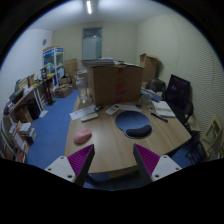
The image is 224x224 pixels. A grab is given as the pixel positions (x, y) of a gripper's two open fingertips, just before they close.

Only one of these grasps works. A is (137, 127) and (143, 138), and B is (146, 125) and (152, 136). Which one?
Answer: A

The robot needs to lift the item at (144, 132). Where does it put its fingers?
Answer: [[137, 127], [143, 138]]

